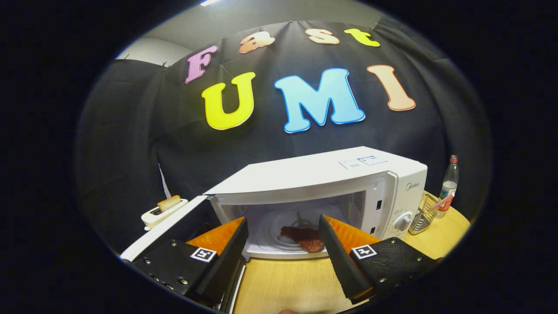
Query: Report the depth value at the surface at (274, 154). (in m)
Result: The camera is 0.595 meters from the surface at (274, 154).
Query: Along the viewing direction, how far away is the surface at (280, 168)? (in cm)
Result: About 31.5 centimeters.
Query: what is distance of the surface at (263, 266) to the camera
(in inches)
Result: I'd say 9.7 inches.
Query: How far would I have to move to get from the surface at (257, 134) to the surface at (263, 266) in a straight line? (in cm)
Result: Around 54.9 centimeters, point to point.
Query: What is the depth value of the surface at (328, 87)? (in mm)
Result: That's 493 millimeters.
